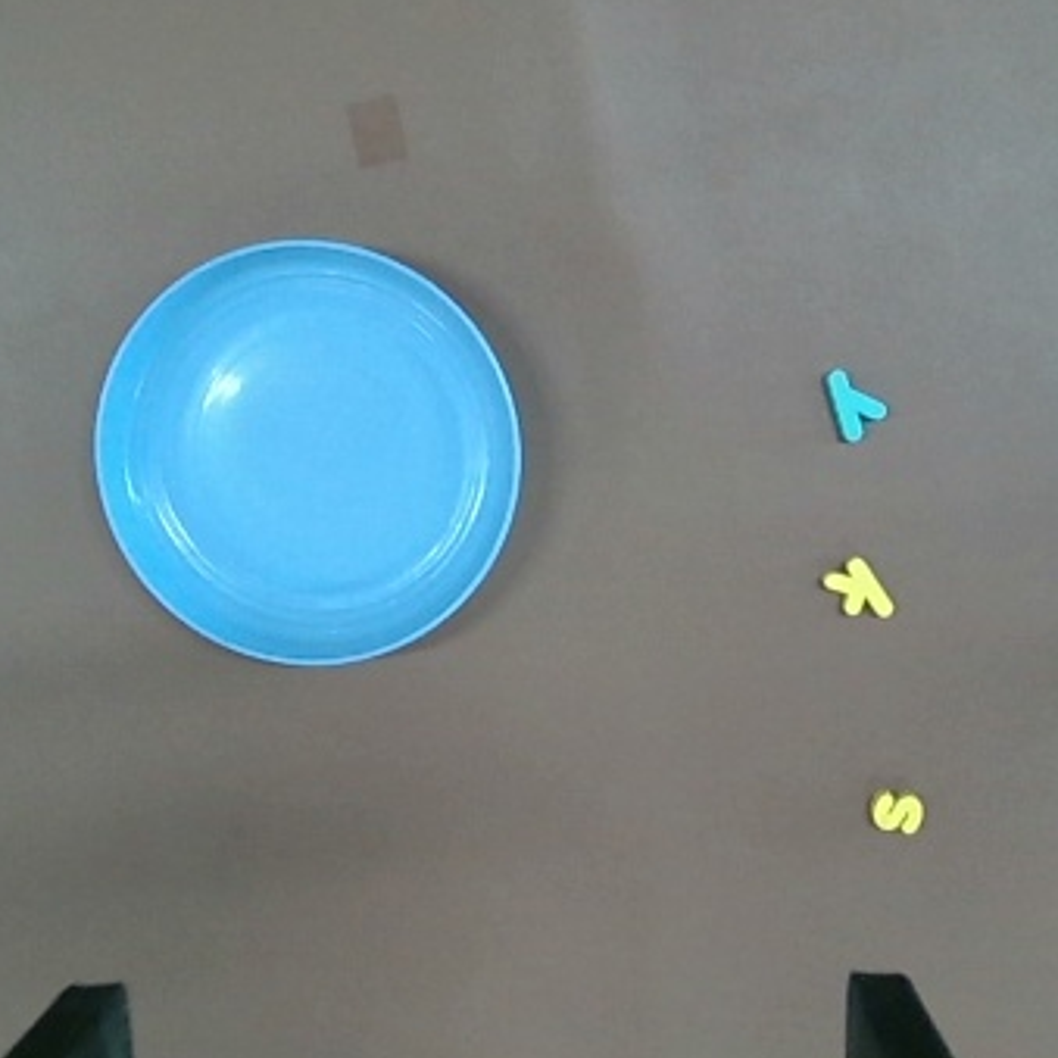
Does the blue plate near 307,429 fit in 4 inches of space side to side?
No.
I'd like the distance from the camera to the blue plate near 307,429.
Looking through the camera, the blue plate near 307,429 is about 22.7 inches away.
